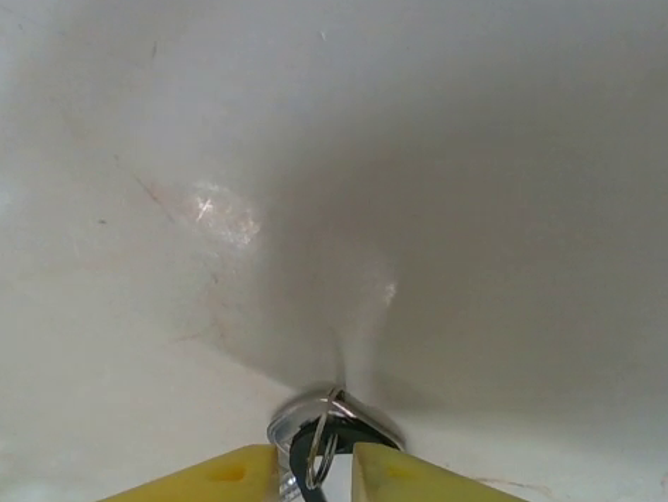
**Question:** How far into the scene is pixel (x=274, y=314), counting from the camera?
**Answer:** ~9.5 cm

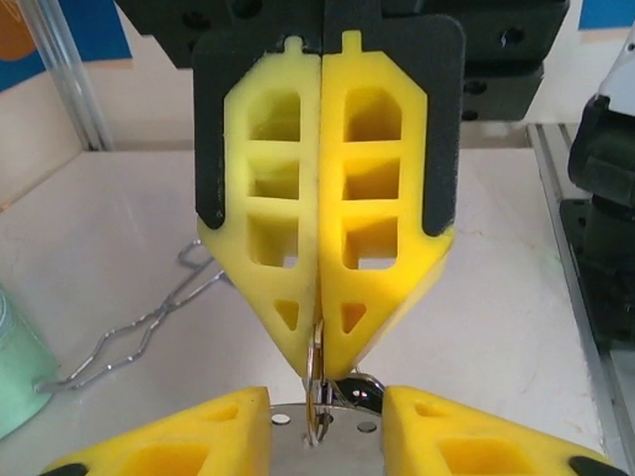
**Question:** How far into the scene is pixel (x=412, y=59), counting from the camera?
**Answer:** ~8.6 cm

